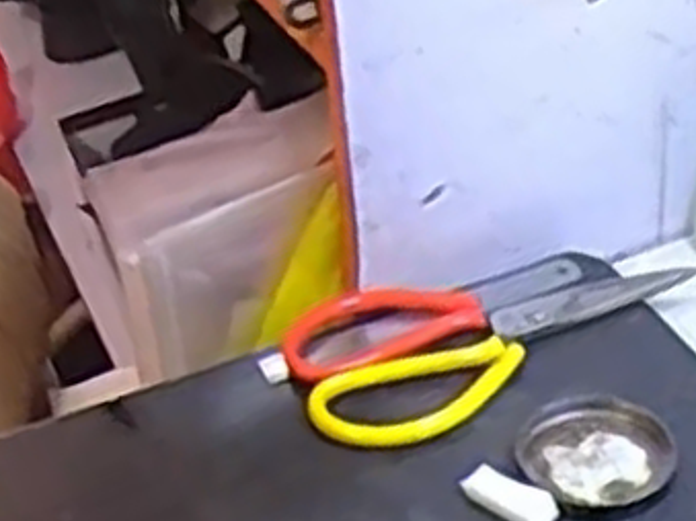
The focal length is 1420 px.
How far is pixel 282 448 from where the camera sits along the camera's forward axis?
67.3cm

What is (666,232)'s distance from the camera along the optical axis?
80.1cm

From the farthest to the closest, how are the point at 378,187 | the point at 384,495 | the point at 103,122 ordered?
the point at 103,122 > the point at 378,187 > the point at 384,495

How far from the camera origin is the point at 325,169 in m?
0.748

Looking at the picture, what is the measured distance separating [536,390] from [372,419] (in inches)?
3.09

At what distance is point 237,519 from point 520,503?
0.124m

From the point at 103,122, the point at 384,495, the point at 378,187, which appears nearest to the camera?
the point at 384,495

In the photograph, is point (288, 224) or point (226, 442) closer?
point (226, 442)

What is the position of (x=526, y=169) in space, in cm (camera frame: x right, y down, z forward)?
(9.4, -4.8, 75.3)

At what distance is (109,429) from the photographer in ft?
2.292

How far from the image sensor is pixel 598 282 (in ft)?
2.429

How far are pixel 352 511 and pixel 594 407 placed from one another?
12.4cm

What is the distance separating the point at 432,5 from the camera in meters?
0.686

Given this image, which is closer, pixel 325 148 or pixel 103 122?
pixel 325 148

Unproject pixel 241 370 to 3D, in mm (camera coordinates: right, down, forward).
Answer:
(-55, 56, 725)

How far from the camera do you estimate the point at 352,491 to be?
0.631 m

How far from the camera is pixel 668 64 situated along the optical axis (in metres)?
0.744

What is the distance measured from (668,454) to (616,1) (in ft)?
0.770

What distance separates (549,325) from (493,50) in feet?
0.461

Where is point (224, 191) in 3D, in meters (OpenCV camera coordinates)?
(-0.066, -0.037, 0.760)

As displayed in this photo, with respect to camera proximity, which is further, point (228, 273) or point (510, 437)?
point (228, 273)

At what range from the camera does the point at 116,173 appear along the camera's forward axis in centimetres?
77.7

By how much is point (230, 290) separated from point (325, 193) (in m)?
0.079
